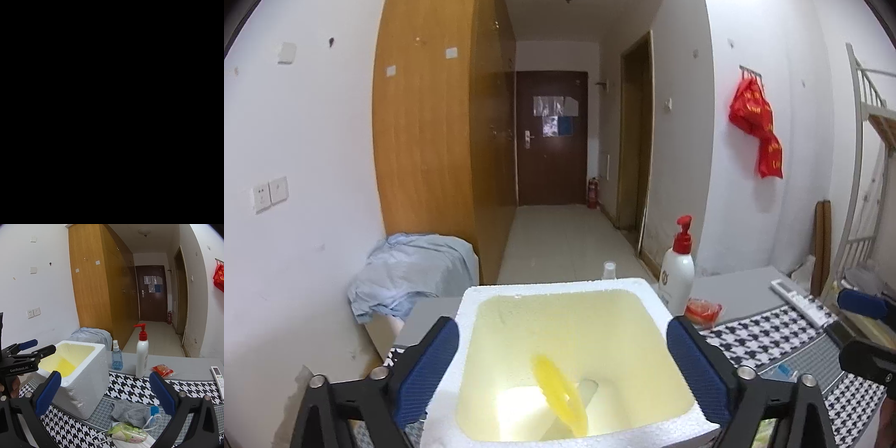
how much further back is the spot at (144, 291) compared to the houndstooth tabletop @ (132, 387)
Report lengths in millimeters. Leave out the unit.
3038
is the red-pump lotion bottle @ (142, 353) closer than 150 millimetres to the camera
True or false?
false
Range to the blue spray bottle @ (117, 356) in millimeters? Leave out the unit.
409
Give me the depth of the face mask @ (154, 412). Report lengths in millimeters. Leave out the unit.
160
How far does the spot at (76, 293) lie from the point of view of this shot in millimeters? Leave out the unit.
1499
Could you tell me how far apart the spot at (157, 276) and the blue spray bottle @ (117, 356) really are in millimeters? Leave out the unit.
3665
